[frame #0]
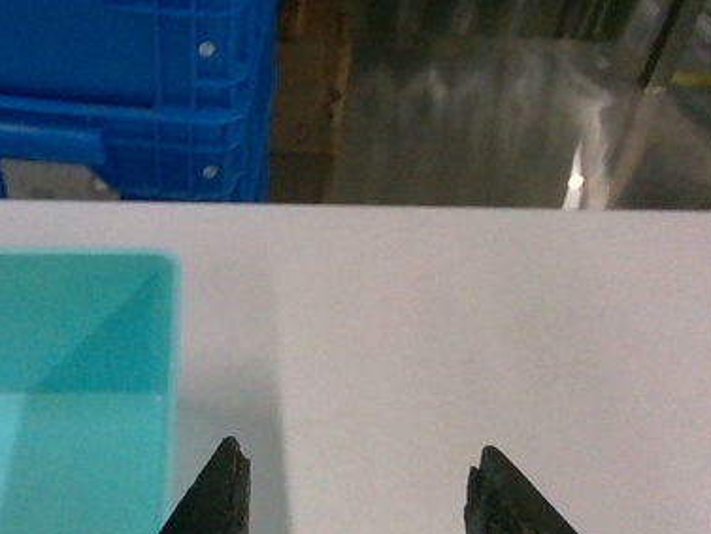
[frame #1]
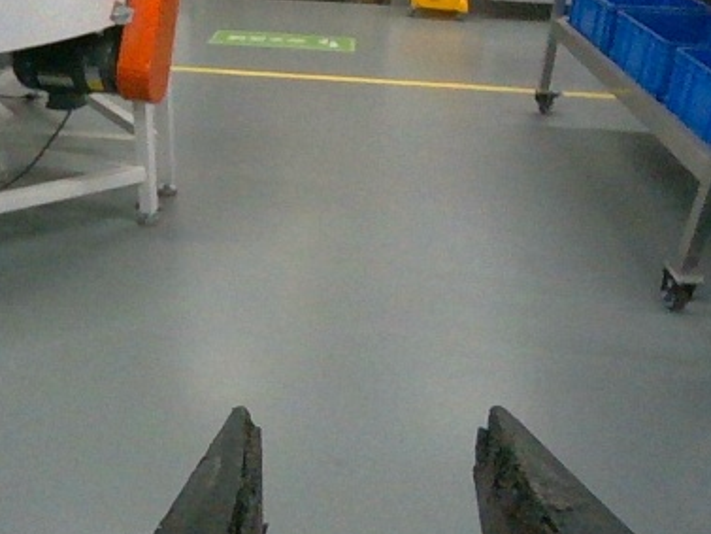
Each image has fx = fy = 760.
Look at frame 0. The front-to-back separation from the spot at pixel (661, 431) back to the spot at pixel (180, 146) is 4.4 inches.
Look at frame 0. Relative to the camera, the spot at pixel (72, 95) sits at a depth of 21.5 inches.
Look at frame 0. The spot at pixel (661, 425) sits 18.3 inches from the camera.
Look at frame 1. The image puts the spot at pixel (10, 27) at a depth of 59.6 inches.
